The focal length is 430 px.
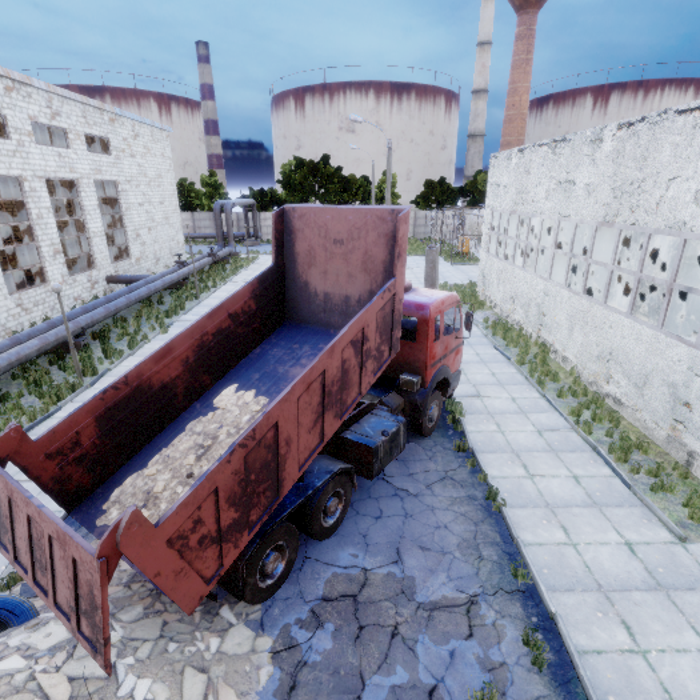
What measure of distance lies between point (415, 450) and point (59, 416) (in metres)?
10.4

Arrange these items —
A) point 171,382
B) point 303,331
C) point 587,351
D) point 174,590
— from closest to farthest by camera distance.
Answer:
point 174,590, point 171,382, point 303,331, point 587,351

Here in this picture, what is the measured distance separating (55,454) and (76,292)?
853 inches

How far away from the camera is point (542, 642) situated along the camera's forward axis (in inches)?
231

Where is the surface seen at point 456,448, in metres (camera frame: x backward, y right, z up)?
(-10.74, 2.70, -2.51)

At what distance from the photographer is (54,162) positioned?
74.6 feet

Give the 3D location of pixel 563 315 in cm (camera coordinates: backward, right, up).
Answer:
(-1587, 792, 127)

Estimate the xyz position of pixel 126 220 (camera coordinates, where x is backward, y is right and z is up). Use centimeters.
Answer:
(-2994, -1558, 896)

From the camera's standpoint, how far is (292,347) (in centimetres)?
913

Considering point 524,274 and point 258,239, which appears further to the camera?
point 258,239

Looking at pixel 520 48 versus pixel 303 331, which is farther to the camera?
pixel 520 48

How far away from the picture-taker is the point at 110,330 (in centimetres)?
2019

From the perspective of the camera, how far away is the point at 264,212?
56.1 meters

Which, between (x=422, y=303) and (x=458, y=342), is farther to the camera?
(x=458, y=342)

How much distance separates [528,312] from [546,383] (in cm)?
535

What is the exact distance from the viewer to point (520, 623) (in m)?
6.41

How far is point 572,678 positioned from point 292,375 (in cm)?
632

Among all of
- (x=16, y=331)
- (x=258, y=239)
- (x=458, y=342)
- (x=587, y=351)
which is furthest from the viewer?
(x=258, y=239)

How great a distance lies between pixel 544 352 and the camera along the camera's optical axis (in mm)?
16021

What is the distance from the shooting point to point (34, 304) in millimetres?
21040

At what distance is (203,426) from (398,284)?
4370 mm

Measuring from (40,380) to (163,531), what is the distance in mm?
13139

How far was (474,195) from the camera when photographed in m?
60.4
